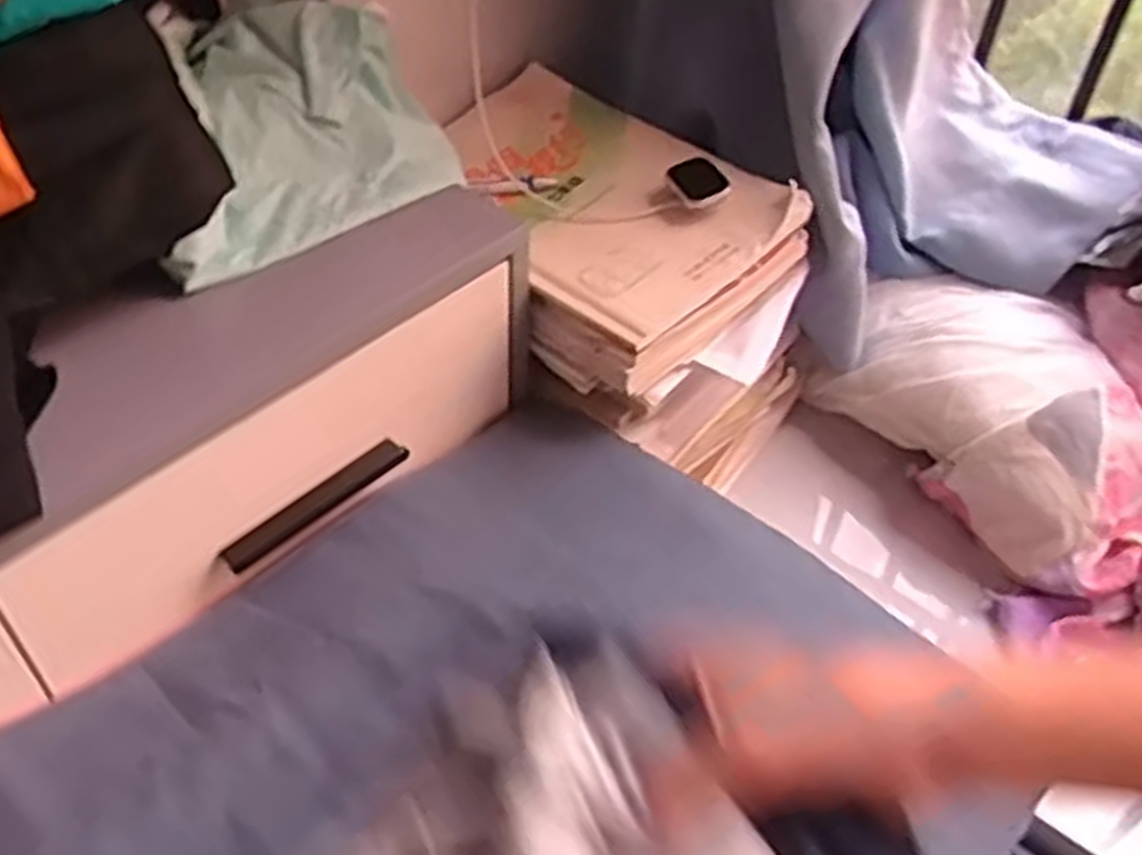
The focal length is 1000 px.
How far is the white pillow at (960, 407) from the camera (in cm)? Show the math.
Edge pixels: (866, 305), (1103, 508)
True span ≈ 25.9 cm
Apparent span = √((1103 − 866)² + (508 − 305)²) = 312 px
Depth = focal length × true span ÷ apparent span = 1000 × 25.9 ÷ 312 = 83.0 cm
